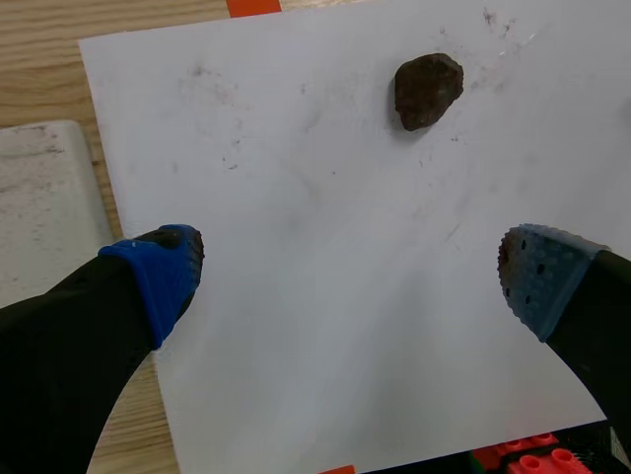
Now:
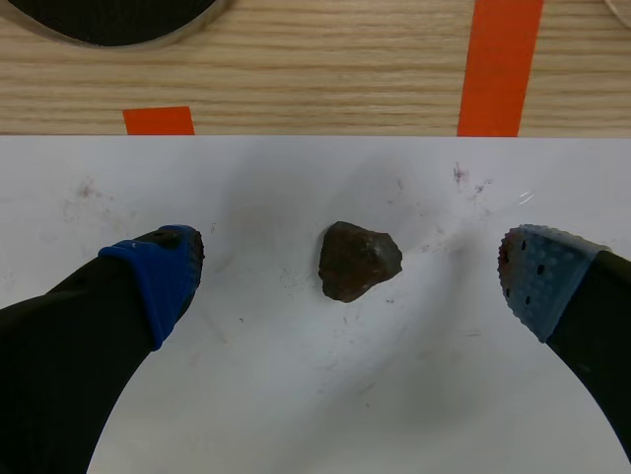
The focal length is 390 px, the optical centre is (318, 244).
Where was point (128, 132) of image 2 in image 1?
[231, 15]
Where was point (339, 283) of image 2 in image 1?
[416, 104]
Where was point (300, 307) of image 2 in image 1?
[381, 155]
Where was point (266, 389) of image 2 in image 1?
[362, 246]
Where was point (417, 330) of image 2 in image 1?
[483, 164]
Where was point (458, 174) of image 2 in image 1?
[488, 17]
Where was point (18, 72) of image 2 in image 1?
out of view
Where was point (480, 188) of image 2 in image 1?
[507, 26]
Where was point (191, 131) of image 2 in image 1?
[279, 8]
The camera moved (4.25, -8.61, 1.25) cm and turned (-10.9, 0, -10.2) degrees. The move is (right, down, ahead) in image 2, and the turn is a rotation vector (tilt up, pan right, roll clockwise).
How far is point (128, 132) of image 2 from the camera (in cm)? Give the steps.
In image 1: (231, 15)
Lens distortion: small
With the camera's turn undone = (231, 15) rotated by (10.9, 0, 10.2) degrees = (273, -113)
Shift in y = -113 - 132 = -245 px
Pixels from centre = -113 - 244 = -357 px
Depth = (focal length * move down - pixels from centre * move ahead) / shift = (390 * (-8.61) - (-357) * 1.25) / (-245) = (-3357.9 - (-446.25)) / (-245) = -2911.65 / (-245) = 11.9 cm
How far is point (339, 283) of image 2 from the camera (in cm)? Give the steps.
In image 1: (416, 104)
Lens distortion: small
With the camera's turn undone = (416, 104) rotated by (10.9, 0, 10.2) degrees = (457, 36)
Shift in y = 36 - 283 = -247 px
Pixels from centre = 36 - 244 = -208 px
Depth = (focal length * move down - pixels from centre * move ahead) / shift = (390 * (-8.61) - (-208) * 1.25) / (-247) = (-3357.9 - (-260)) / (-247) = -3097.9 / (-247) = 12.5 cm
